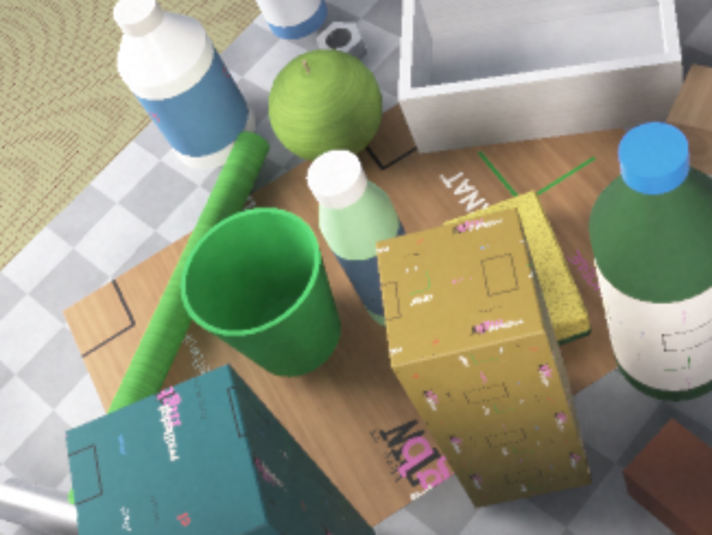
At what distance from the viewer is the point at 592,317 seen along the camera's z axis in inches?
25.90

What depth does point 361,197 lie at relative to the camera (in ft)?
1.963

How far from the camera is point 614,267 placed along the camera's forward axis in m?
0.516

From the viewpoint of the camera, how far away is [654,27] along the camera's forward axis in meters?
0.756

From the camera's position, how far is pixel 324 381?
69.0 cm

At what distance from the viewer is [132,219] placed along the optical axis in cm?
80.8

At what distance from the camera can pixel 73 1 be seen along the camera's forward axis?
2286mm

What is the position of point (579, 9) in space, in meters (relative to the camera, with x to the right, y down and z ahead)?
(0.161, -0.185, 0.773)

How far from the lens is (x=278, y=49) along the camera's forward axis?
2.810 ft

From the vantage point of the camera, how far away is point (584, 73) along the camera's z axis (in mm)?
680
